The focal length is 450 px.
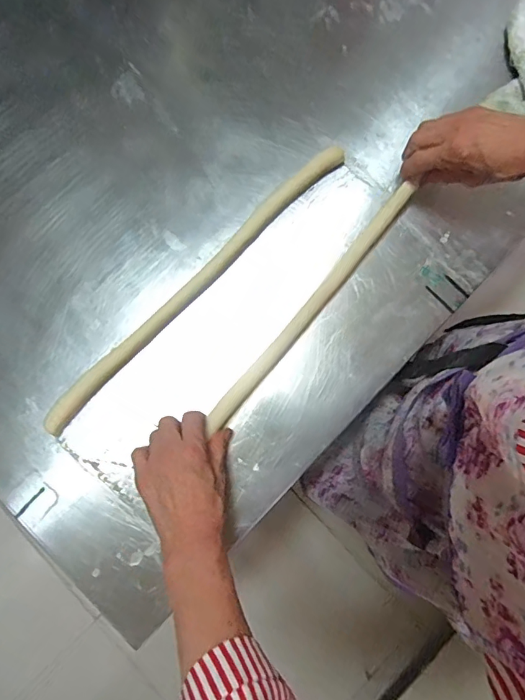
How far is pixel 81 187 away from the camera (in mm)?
552

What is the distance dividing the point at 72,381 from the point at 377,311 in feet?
1.163

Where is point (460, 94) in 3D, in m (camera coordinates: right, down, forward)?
(0.247, -0.319, 0.565)

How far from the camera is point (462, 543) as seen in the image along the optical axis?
246 mm

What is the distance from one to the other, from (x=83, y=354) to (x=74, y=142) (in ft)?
0.894

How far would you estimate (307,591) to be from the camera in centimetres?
132.2

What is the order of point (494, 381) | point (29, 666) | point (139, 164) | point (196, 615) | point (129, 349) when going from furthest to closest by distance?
point (29, 666) > point (139, 164) > point (129, 349) > point (196, 615) > point (494, 381)

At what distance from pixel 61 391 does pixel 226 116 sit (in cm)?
38.3

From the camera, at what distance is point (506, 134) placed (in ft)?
1.384

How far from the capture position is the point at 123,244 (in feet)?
1.755

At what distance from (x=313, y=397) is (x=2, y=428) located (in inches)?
13.52

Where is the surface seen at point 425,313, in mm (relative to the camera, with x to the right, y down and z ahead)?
(188, -43, 521)

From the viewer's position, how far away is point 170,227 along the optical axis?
1.767 ft

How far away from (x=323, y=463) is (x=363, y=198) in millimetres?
409

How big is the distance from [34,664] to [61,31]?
1.837 metres

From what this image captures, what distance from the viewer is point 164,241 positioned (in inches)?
21.06

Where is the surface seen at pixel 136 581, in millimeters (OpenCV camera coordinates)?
(-130, 239, 467)

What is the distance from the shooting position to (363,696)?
1.196 metres

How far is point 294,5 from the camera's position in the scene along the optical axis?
588 mm

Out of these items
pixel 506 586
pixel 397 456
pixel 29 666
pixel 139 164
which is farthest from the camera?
pixel 29 666

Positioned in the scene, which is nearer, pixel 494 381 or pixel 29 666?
pixel 494 381

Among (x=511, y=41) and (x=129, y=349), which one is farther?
(x=511, y=41)

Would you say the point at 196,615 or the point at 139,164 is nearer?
the point at 196,615
